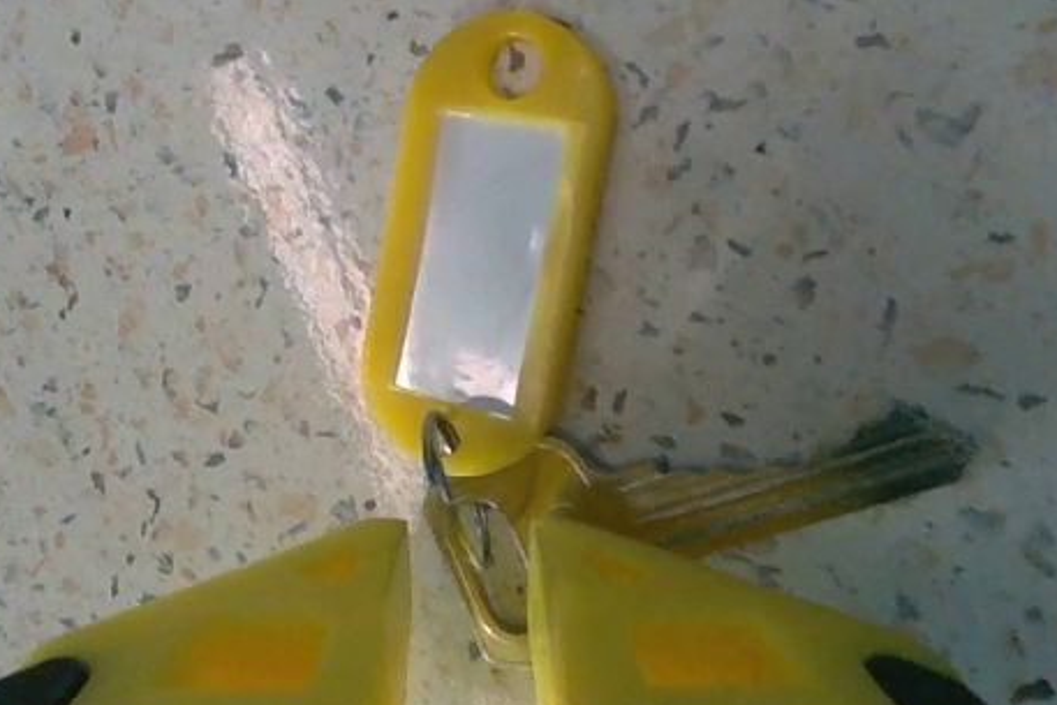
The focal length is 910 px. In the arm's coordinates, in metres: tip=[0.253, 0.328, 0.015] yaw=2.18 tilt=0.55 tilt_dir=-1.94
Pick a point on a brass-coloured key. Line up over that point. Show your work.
Brass-coloured key: at (905, 454)
Where the gripper would land: (484, 543)
Gap right in the image ≈ 0.041 m
Gap up in the image ≈ 0.014 m
Image right, in the arm's axes = (cos(yaw), sin(yaw)) = (cos(2.18), sin(2.18)) = (-0.572, 0.820)
Image up, in the arm's axes = (-sin(yaw), cos(yaw)) = (-0.820, -0.572)
Move = gap right · image right + gap up · image up = 0.041 · (-0.572, 0.820) + 0.014 · (-0.820, -0.572) = (-0.035, 0.026) m
New position = tip + move = (0.253, 0.328) + (-0.035, 0.026) = (0.218, 0.354) m
Length of the move = √((-0.035)² + 0.026²) = 0.044 m
Lined up before moving (within 0.02 m)? 0.044 ≥ 0.02, so no
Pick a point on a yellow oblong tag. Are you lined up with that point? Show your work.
Yellow oblong tag: at (500, 172)
Where the gripper would land: (484, 543)
Gap right in the image ≈ 0.003 m
Gap up in the image ≈ 0.041 m
Image right, in the arm's axes = (cos(yaw), sin(yaw)) = (cos(2.18), sin(2.18)) = (-0.572, 0.820)
Image up, in the arm's axes = (-sin(yaw), cos(yaw)) = (-0.820, -0.572)
Move = gap right · image right + gap up · image up = 0.003 · (-0.572, 0.820) + 0.041 · (-0.820, -0.572) = (-0.035, -0.021) m
New position = tip + move = (0.253, 0.328) + (-0.035, -0.021) = (0.218, 0.307) m
Length of the move = √((-0.035)² + (-0.021)²) = 0.041 m
Lined up (within 0.02 m)? 0.041 ≥ 0.02, so no
